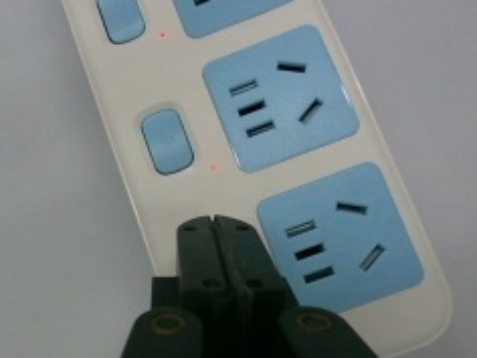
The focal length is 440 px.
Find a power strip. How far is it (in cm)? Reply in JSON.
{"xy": [245, 134], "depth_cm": 12.1}
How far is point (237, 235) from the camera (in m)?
0.090
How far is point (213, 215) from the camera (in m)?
0.119
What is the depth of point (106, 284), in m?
0.151
